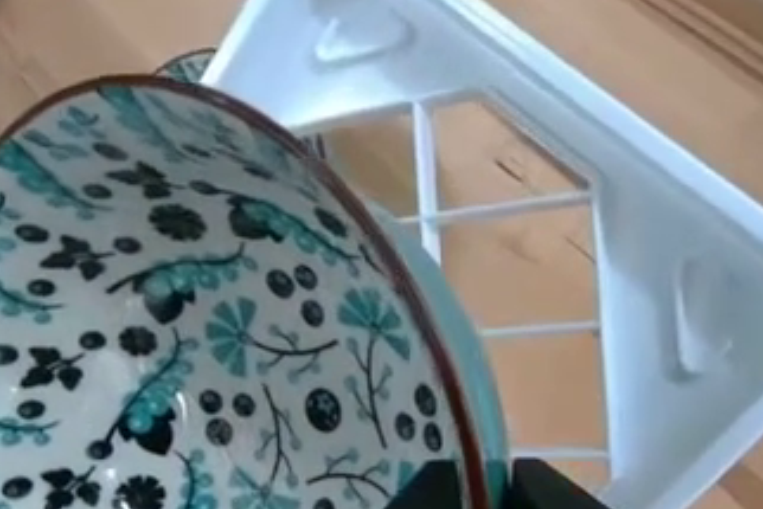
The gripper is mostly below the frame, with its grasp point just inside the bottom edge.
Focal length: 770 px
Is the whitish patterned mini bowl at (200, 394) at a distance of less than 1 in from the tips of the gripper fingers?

Nope

